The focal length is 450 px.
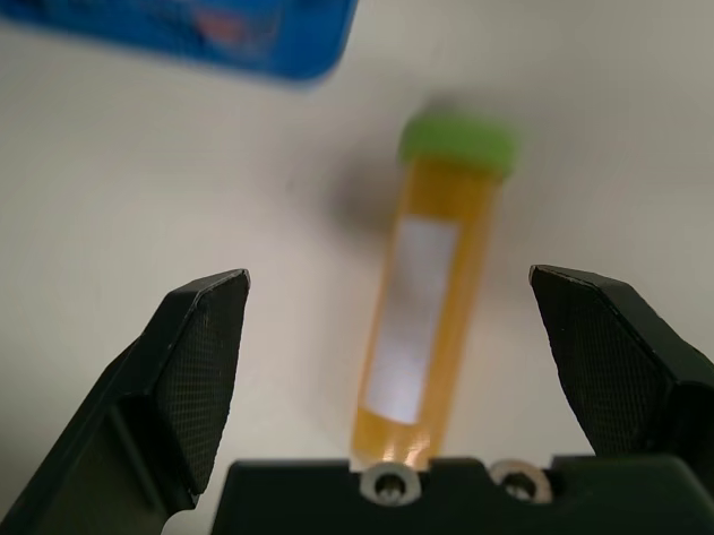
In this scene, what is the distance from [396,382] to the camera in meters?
0.146

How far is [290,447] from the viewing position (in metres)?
0.180

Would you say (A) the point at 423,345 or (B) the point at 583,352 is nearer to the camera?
(B) the point at 583,352

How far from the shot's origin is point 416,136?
0.141m

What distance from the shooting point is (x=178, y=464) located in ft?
0.220

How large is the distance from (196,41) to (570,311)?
0.551 ft

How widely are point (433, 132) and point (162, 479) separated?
4.54 inches

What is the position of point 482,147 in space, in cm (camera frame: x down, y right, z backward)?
(-3.6, 3.8, -13.4)

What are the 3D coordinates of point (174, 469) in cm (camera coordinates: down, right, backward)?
(3.1, -2.8, -6.7)

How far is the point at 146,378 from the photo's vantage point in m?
0.061

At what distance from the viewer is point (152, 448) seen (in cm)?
6.5

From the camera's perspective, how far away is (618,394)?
0.072 metres

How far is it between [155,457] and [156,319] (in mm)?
21

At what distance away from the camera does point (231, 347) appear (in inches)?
3.58

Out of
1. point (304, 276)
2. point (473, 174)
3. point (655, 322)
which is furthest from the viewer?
point (304, 276)

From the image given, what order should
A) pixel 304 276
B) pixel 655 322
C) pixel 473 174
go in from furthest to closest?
pixel 304 276 > pixel 473 174 > pixel 655 322

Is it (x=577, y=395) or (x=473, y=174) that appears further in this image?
(x=473, y=174)

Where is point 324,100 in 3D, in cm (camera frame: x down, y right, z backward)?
(-6.5, -1.3, -17.3)

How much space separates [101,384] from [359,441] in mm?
108

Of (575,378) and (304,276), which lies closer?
(575,378)

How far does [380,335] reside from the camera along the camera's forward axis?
0.148 metres

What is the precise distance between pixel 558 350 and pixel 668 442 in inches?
1.21
